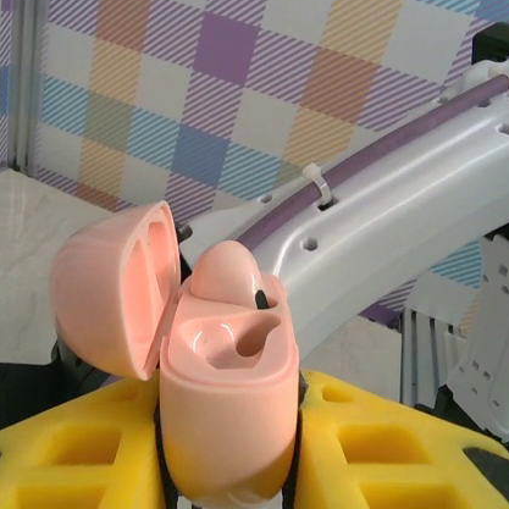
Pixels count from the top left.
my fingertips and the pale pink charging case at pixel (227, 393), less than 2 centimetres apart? no
